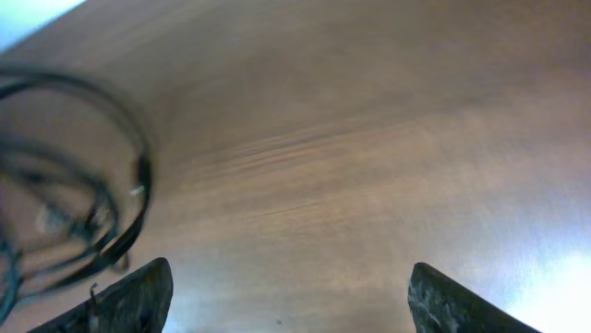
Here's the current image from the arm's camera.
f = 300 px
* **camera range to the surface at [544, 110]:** 0.320 m.
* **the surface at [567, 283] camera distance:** 0.302 m.
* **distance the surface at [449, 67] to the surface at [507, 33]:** 0.068 m.
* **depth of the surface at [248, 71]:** 0.447 m.
